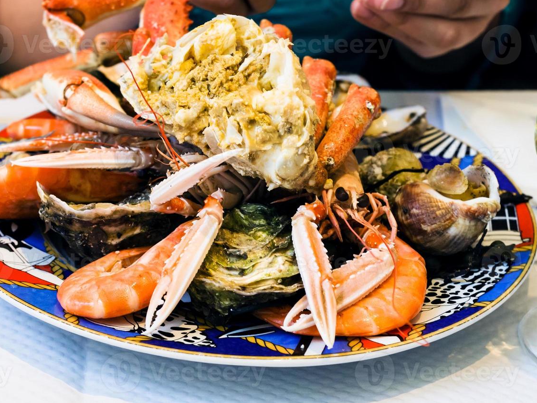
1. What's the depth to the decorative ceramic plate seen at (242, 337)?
approx. 34.7 cm
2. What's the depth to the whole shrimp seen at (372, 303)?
approx. 35.1 cm
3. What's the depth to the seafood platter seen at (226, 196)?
approx. 38.9 cm
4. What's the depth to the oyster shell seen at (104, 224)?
approx. 39.1 cm
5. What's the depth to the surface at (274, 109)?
approx. 35.2 cm
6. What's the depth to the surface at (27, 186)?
approx. 41.3 cm
